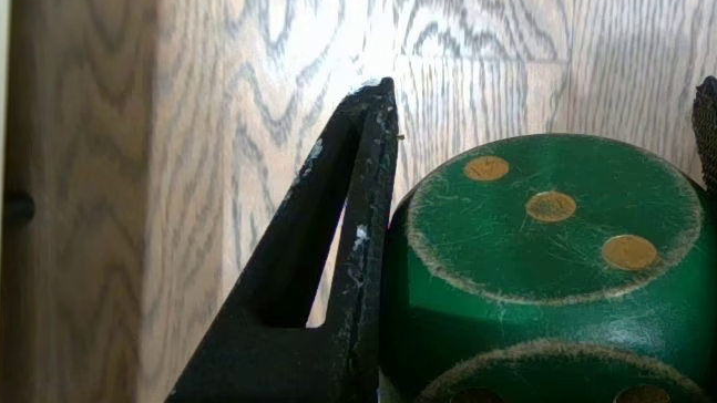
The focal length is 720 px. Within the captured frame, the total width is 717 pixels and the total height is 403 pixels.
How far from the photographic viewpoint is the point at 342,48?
54.2cm

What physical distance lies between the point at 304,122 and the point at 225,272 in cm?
13.4

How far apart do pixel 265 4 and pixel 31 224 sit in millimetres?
254

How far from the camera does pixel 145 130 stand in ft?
1.916

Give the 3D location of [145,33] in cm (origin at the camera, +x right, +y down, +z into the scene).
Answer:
(-15.6, -12.7, 56.8)

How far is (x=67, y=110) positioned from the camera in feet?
1.945

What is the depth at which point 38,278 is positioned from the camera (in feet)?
2.058

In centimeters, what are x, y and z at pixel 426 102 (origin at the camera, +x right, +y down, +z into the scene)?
(5.1, -7.4, 53.9)

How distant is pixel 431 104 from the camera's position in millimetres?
539

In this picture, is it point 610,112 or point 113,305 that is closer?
point 610,112

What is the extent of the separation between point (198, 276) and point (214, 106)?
0.439ft

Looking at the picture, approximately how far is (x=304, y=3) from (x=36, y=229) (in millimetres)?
277

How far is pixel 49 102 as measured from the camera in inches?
23.41

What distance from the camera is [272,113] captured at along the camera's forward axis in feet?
1.844

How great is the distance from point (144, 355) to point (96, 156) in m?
0.162

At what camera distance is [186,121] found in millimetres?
576

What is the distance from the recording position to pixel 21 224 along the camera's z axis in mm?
612

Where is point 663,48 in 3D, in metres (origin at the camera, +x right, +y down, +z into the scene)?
(0.224, -0.113, 0.501)

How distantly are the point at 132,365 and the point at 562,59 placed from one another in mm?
416
